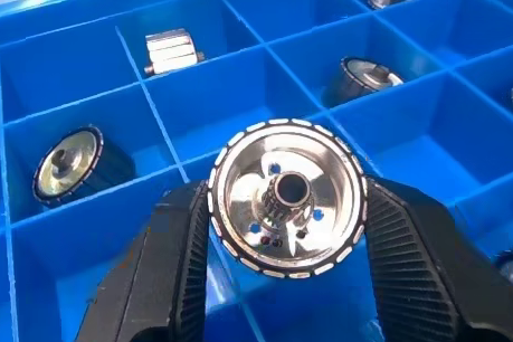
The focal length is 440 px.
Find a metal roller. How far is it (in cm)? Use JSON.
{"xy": [288, 182], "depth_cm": 9.1}
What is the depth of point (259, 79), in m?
0.20
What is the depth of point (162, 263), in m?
0.07
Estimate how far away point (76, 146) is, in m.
0.17
